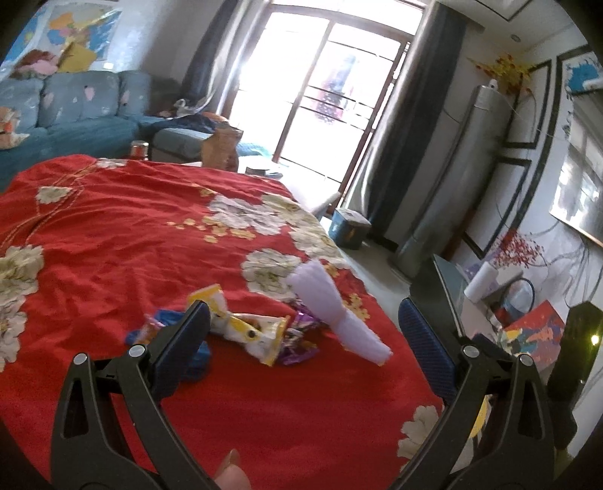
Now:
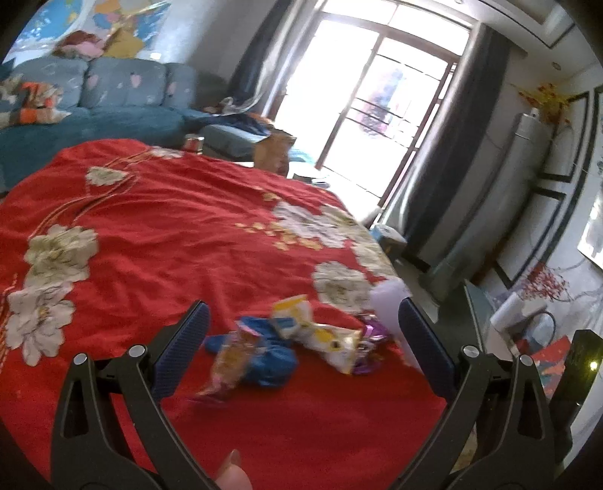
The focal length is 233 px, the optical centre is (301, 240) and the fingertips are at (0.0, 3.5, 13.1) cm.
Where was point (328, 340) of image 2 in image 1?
[243, 329]
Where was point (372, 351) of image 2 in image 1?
[301, 339]
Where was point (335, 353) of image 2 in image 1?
[253, 343]
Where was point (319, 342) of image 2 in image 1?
[235, 332]
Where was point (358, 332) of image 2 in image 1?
[285, 320]
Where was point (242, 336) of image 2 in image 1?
[150, 329]
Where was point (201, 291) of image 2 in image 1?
[127, 290]
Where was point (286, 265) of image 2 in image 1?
[214, 257]
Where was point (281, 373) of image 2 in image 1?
[194, 365]
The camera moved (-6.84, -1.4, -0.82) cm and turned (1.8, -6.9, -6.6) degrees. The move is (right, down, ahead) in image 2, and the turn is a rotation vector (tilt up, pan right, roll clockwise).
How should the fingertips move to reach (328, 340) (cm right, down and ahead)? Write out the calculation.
In image 1: (243, 329)
Lens distortion: too large to triangulate
Estimated depth ≈ 22.3 cm
Right of the camera ≈ 2.7 cm
Down from the camera ≈ 10.3 cm
From the fingertips = (right, down, depth) - fingertips = (2.7, 10.3, 22.3) - (0.0, 3.5, 13.1) = (2.7, 6.8, 9.2) cm
Would closing now pinch that exact spot? no
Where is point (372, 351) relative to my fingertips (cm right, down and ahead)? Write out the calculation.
In image 1: (301, 339)
Lens distortion: too large to triangulate
Estimated depth ≈ 24.7 cm
Right of the camera ≈ 8.6 cm
Down from the camera ≈ 13.4 cm
From the fingertips = (right, down, depth) - fingertips = (8.6, 13.4, 24.7) - (0.0, 3.5, 13.1) = (8.6, 9.9, 11.6) cm
Would closing now pinch that exact spot? no
